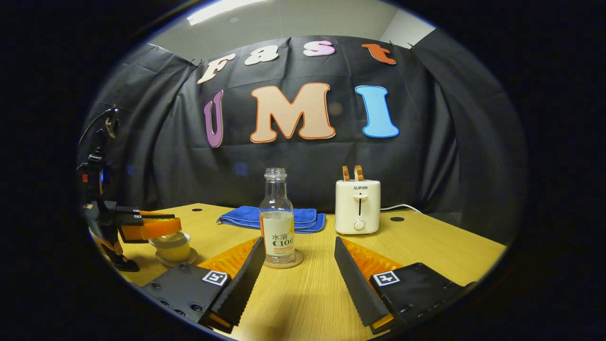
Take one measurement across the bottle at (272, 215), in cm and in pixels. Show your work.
Actual span ~ 5.5 cm
Edge pixels: (259, 216), (293, 215)
Span in the image = sqrt((293 - 259)**2 + (216 - 215)**2) = 34 px
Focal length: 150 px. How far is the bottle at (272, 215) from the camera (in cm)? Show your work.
Distance from the camera = focal length * actual span / span in the image = 150 * 5.5 / 34 = 24.3 cm
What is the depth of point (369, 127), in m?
0.563
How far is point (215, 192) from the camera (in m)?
0.697
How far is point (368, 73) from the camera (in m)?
0.554
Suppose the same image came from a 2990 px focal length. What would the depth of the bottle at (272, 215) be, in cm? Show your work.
Distance from the camera = focal length * actual span / span in the image = 2990 * 5.5 / 34 = 483.7 cm
